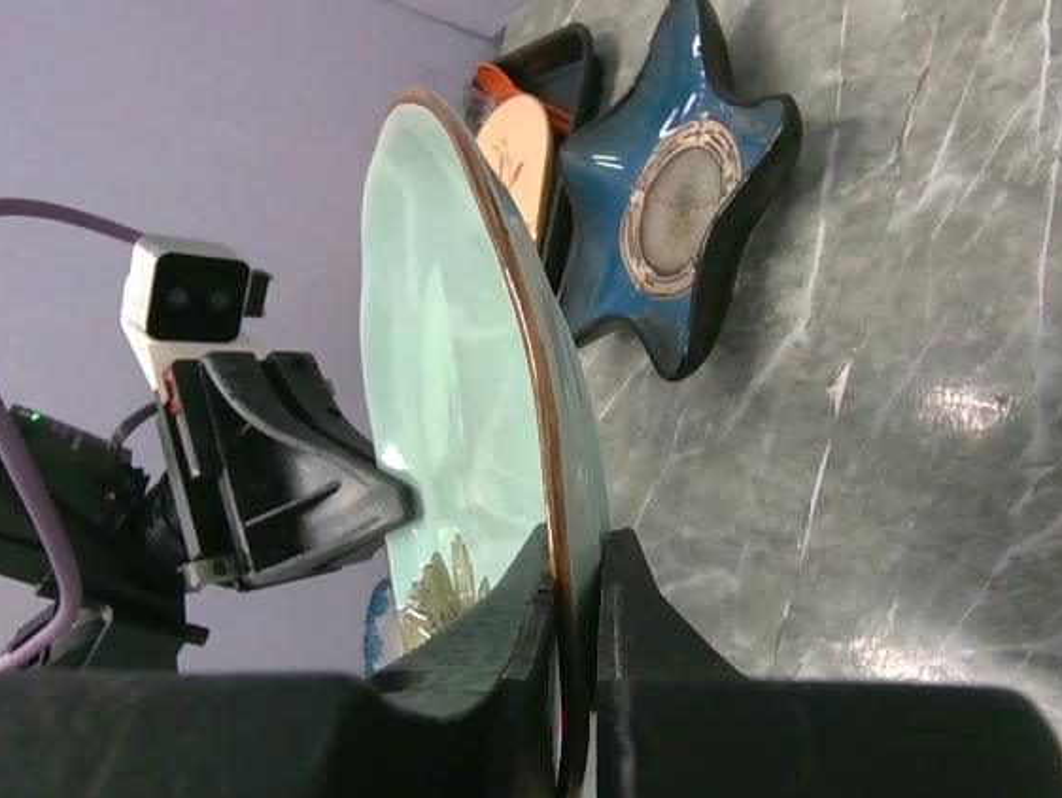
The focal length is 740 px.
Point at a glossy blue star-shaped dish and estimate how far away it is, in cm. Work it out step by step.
Location: (671, 178)
Edge pixels: (598, 336), (726, 47)
Size in pixels = √((726 − 598)² + (336 − 47)²) = 316 px
True size ≈ 17.3 cm
Depth = focal length × true size / size in pixels = 740 × 17.3 / 316 = 40.5 cm
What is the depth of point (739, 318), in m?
0.397
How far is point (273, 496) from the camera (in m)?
0.304
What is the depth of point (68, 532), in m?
0.329
